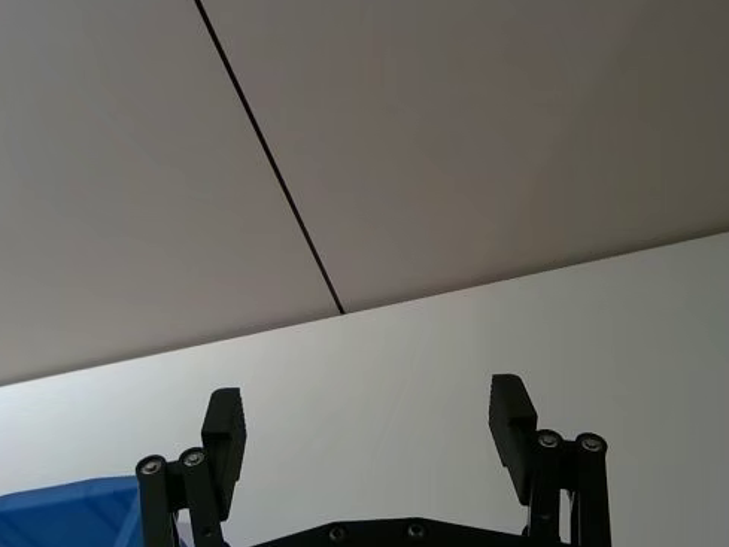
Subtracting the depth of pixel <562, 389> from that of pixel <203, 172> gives 80 mm.
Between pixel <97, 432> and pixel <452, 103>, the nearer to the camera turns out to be pixel <452, 103>.
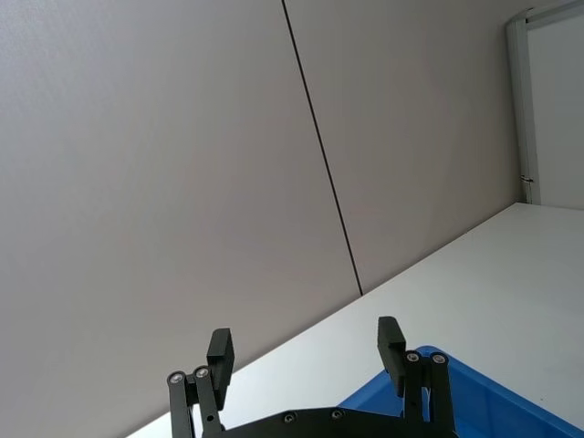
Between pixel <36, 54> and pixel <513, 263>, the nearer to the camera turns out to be pixel <36, 54>.
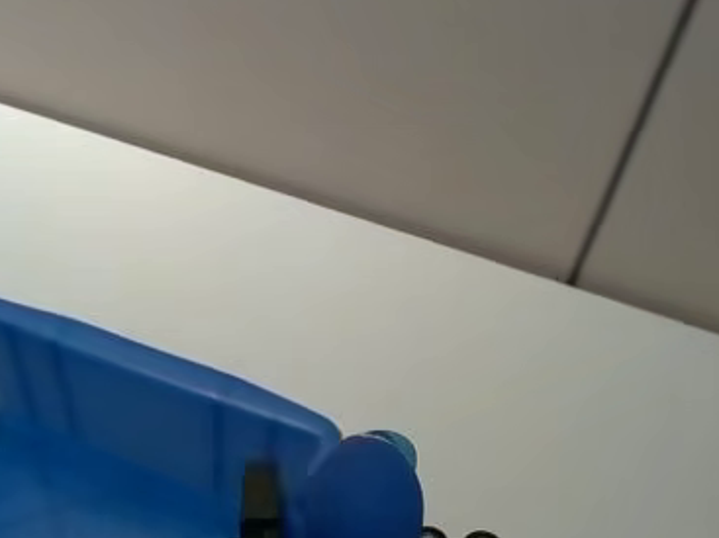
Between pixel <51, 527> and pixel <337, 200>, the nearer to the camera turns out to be pixel <51, 527>.
